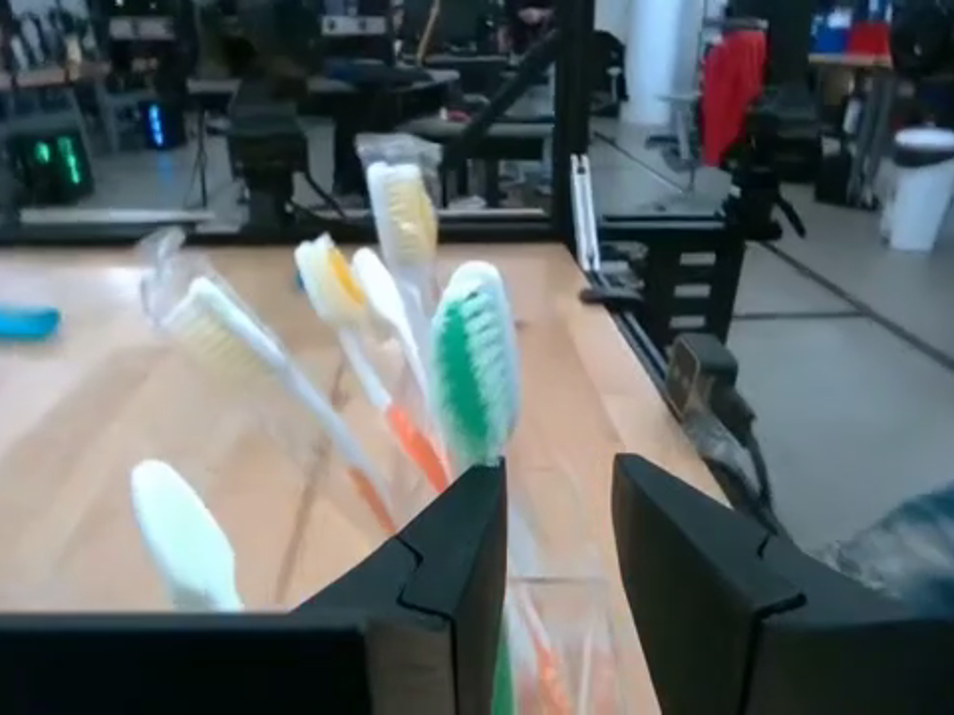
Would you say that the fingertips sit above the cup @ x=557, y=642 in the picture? Yes.
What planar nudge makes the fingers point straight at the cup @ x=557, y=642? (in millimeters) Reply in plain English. In the wrist camera view, aligning the jaws with the cup @ x=557, y=642 takes a move of 15 mm to the right and 144 mm down.
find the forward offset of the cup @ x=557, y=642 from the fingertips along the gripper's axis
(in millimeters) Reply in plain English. Along the gripper's pointing direction, the cup @ x=557, y=642 lies ahead of the fingertips by 114 mm.
